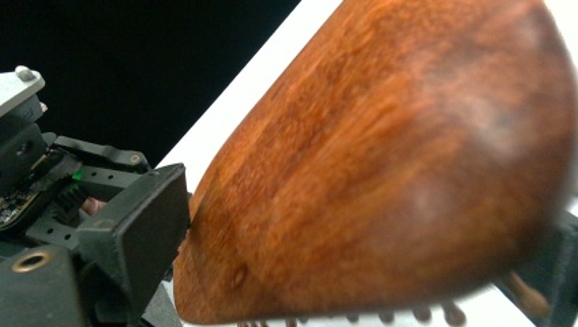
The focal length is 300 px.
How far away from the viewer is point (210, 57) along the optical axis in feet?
3.782

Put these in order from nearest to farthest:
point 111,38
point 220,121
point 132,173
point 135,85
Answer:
point 132,173
point 220,121
point 111,38
point 135,85

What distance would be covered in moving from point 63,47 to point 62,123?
9.67 inches

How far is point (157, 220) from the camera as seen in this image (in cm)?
7.6

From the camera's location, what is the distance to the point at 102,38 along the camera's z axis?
94.0 cm

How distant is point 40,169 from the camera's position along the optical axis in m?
0.150

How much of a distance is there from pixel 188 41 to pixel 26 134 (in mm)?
1068

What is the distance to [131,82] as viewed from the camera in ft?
3.425

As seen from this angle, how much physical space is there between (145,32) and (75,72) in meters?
0.257

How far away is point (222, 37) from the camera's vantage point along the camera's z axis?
1139 mm

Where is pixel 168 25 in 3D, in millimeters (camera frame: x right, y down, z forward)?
(-414, -482, 1018)

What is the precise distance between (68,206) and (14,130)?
0.152 feet

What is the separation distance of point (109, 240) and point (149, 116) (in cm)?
119.4

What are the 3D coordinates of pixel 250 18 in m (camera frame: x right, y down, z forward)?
(-0.148, -0.575, 1.160)

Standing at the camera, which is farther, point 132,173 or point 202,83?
point 202,83

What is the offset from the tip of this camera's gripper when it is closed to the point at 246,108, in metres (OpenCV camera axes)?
(-0.071, -0.091, 0.324)

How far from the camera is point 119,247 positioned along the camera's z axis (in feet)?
0.205

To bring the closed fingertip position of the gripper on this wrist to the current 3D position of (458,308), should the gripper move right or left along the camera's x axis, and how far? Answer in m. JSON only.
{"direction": "right", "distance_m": 0.102}

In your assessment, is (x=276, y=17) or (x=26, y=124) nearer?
(x=26, y=124)

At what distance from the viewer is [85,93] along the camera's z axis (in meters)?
0.982

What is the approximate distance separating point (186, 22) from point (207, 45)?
111 millimetres

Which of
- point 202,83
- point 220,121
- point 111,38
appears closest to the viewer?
point 220,121

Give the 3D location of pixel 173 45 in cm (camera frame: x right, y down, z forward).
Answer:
(-41.0, -42.8, 106.0)

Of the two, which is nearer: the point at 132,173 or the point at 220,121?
the point at 132,173

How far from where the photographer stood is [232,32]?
45.21 inches

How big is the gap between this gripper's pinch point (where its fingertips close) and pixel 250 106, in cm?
34.1
